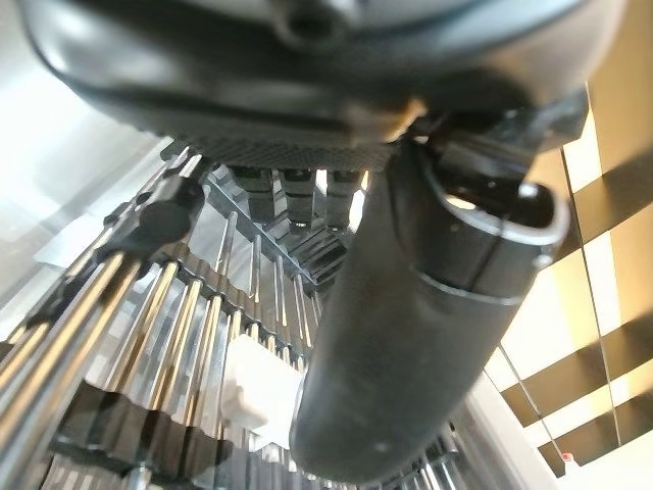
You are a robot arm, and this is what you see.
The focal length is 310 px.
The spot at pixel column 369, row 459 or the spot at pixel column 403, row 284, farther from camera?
The spot at pixel column 369, row 459.

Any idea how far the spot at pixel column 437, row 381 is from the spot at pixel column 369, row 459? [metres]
0.035 metres.

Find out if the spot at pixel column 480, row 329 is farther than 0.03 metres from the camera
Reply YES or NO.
YES.

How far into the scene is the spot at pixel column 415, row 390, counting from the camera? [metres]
0.069 metres.

